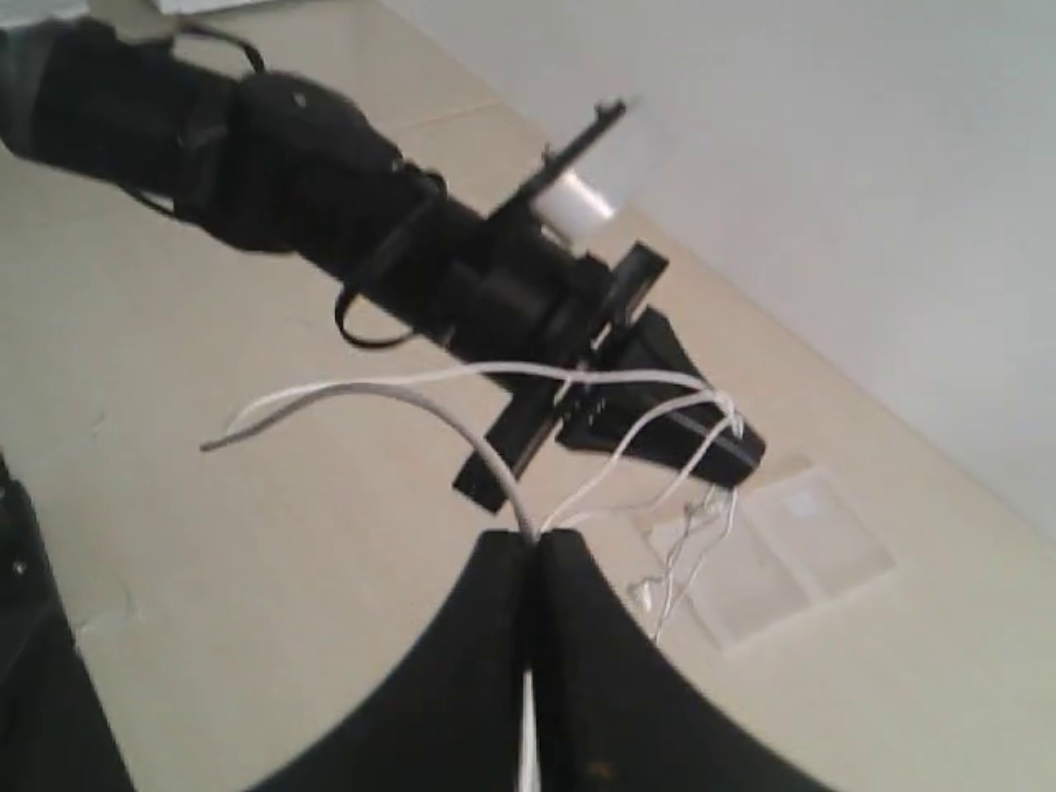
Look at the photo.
How wide do my fingers need to spread to hold the case seen at (809,545) (cm)? Roughly is fine. Return JSON.

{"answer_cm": 10}

How far is the case seen at (809,545) from where the picture was taken (cm)? Roughly is fine. Return JSON.

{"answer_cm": 69}

